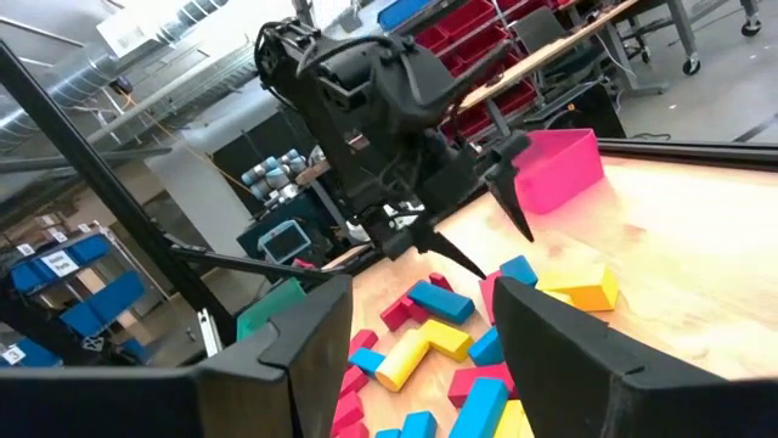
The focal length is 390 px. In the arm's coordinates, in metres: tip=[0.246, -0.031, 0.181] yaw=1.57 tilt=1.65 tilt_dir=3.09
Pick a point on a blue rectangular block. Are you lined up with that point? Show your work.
Blue rectangular block: at (368, 359)
Where the gripper would land if lowered straight down: below the picture
Offset right in the picture ~ -0.156 m
Offset up in the picture ~ 0.297 m
Picture right, in the arm's axes = (cos(yaw), sin(yaw)) = (cos(1.57), sin(1.57)) = (0.001, 1.000)
Picture up, in the arm's axes = (-sin(yaw), cos(yaw)) = (-1.000, 0.001)
Move = offset right * picture right + offset up * picture up = -0.156 * (0.001, 1.000) + 0.297 * (-1.000, 0.001) = (-0.297, -0.156) m
Goal = tip + move = (0.246, -0.031) + (-0.297, -0.156) = (-0.051, -0.187) m
Distance to move = sqrt((-0.297)**2 + (-0.156)**2) = 0.335 m
Lined up (within 0.02 m)? 0.335 >= 0.02, so no
